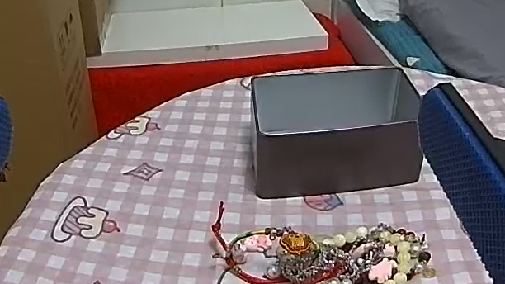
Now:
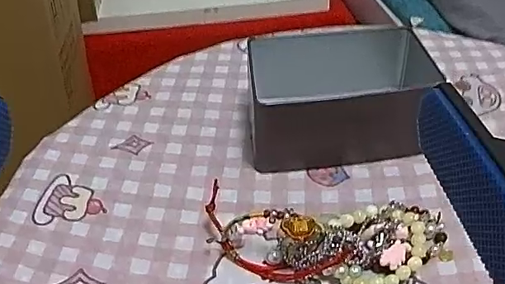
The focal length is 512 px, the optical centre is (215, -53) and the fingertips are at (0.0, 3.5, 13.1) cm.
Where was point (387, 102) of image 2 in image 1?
[380, 134]
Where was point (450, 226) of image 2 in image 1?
[434, 247]
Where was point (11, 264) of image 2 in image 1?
[32, 276]
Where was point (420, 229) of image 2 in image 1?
[406, 249]
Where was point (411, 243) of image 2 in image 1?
[397, 260]
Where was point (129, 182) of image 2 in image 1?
[141, 205]
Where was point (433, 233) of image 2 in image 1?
[417, 252]
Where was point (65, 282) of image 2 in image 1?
out of view
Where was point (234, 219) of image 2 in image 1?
[237, 237]
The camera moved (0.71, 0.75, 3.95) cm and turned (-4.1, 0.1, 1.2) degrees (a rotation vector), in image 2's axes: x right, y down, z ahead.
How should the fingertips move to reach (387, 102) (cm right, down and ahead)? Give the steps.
Match in image 1: (380, 134)
Lens distortion: too large to triangulate
Depth ≈ 33.0 cm
Right of the camera ≈ 12.0 cm
Down from the camera ≈ 10.8 cm
From the fingertips = (right, down, depth) - fingertips = (12.0, 10.8, 33.0) - (0.0, 3.5, 13.1) = (12.0, 7.3, 19.9) cm
Between the fingers? no
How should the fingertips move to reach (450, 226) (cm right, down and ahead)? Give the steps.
Match in image 1: (434, 247)
Lens distortion: too large to triangulate
Depth ≈ 27.5 cm
Right of the camera ≈ 15.6 cm
Down from the camera ≈ 18.5 cm
From the fingertips = (right, down, depth) - fingertips = (15.6, 18.5, 27.5) - (0.0, 3.5, 13.1) = (15.6, 15.0, 14.4) cm
Between the fingers? no
